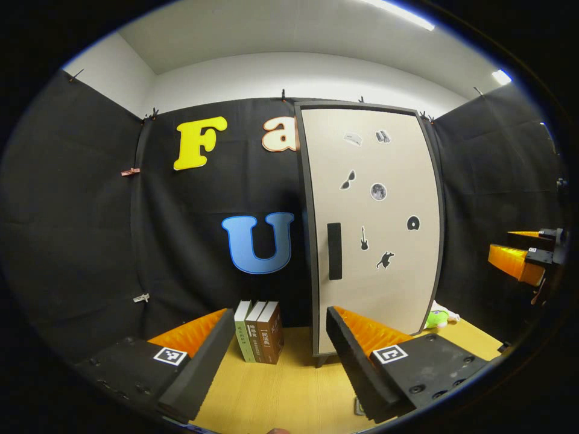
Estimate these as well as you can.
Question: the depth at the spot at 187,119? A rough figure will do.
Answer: 82 cm

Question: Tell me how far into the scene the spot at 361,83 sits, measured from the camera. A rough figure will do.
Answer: 91 cm

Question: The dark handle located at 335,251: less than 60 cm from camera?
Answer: yes

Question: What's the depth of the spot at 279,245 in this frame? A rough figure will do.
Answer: 87 cm

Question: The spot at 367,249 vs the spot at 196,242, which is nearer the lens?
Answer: the spot at 367,249

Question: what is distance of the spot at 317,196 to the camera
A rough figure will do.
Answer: 44 cm

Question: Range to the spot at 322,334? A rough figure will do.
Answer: 46 cm

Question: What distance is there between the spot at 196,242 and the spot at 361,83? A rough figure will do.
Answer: 147 cm

